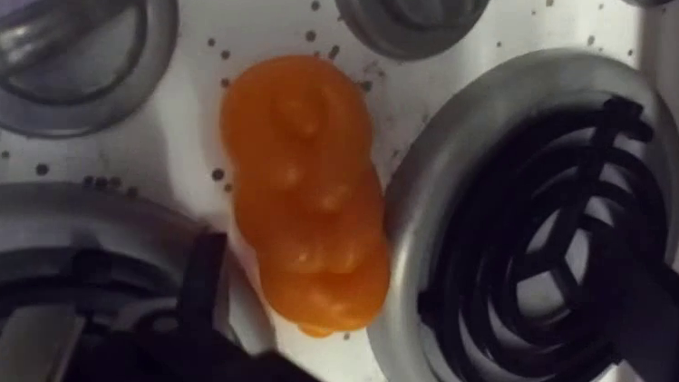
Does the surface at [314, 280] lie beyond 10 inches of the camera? no
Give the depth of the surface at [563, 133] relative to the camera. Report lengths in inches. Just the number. 8.7
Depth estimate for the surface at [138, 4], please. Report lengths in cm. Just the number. 14.8
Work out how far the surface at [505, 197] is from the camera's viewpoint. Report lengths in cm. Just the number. 21.7
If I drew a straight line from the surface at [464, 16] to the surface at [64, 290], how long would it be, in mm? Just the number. 132
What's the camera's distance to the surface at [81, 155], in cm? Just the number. 15.6
